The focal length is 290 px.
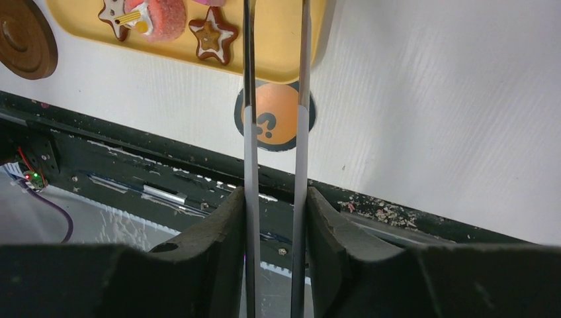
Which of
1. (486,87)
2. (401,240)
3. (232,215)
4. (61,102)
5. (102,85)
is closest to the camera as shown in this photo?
(232,215)

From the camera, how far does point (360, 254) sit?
6.5cm

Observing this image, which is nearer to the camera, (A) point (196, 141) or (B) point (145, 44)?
(B) point (145, 44)

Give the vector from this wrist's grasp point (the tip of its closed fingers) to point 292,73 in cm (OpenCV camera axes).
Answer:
(1.5, -9.9, 12.2)

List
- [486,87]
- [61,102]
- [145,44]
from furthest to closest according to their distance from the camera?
[61,102] > [145,44] > [486,87]

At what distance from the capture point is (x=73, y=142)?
423mm

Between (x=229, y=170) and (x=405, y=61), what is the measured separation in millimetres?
234

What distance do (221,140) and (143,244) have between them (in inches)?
10.74

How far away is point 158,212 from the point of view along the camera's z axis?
430mm

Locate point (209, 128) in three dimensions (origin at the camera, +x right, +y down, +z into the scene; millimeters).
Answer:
(-82, -37, 336)

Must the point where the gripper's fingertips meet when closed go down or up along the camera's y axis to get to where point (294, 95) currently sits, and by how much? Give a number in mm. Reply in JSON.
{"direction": "up", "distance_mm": 81}

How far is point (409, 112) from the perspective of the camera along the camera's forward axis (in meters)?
0.26

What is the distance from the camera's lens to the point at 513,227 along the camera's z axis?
0.913 ft

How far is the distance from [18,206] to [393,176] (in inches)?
26.83

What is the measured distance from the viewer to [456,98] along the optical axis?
9.53 inches

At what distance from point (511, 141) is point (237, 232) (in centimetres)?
25.8

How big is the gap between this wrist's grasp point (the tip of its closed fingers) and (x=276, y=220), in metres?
0.23

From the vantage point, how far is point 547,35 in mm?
206

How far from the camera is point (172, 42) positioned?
29.7cm

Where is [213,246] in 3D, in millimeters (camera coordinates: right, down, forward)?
(-17, 23, 75)

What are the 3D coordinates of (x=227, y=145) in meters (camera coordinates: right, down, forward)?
(-0.061, -0.017, 0.340)

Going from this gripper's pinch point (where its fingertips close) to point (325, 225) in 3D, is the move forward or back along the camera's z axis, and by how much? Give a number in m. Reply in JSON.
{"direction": "back", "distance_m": 0.056}

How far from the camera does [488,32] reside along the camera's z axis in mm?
215

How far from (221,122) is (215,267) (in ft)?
0.88

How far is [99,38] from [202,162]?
0.18 m

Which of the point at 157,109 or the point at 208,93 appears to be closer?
the point at 208,93
